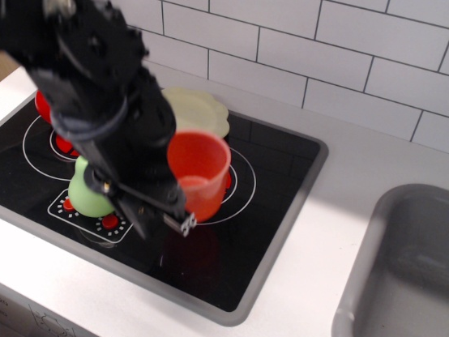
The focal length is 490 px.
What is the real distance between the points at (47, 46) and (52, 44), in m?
0.002
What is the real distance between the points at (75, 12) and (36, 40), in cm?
1.9
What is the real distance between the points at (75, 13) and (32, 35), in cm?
1.9
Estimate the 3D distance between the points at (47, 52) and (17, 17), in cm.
2.0
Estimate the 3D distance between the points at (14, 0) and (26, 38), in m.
0.014
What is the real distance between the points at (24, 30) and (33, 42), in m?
0.007
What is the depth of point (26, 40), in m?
0.172
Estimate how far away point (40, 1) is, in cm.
17.2
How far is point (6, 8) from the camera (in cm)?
16.1
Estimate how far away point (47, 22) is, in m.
0.178
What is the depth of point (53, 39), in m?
0.184
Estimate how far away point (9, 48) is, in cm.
16.7
